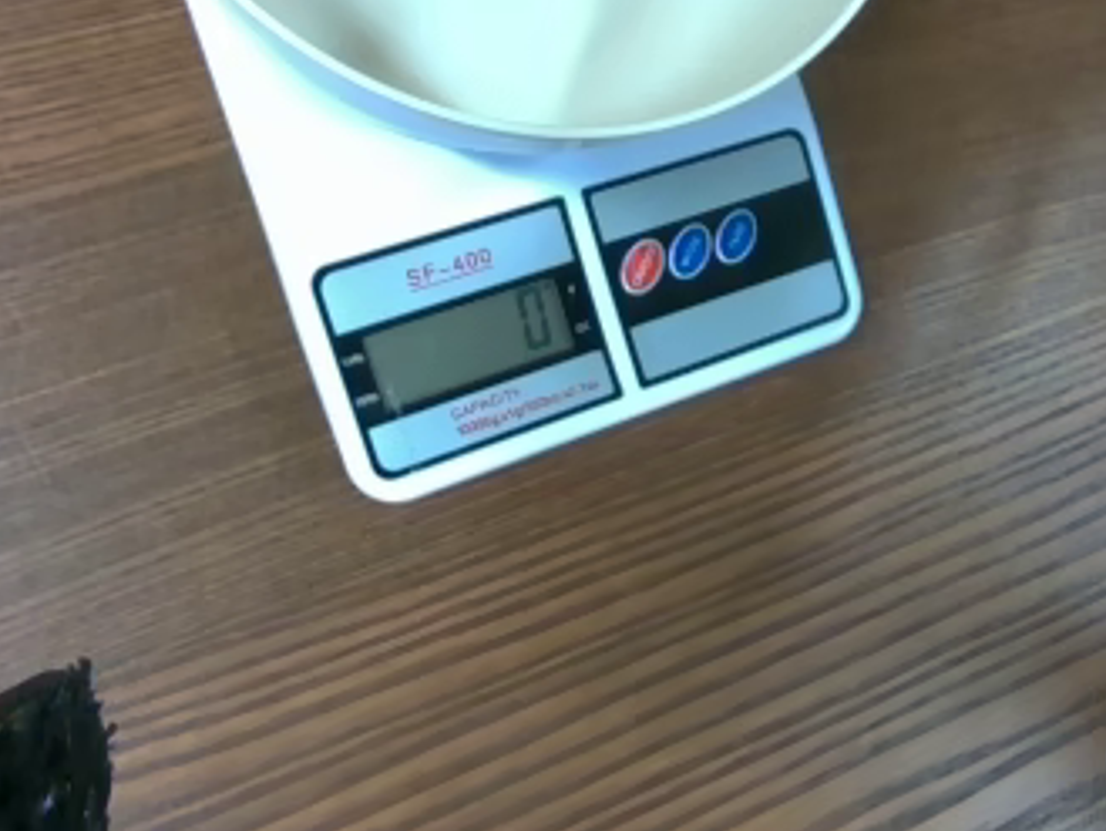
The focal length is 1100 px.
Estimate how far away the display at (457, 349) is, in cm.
28.3
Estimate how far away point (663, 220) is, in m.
0.297
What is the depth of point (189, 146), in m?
0.284
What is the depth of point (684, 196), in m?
0.299
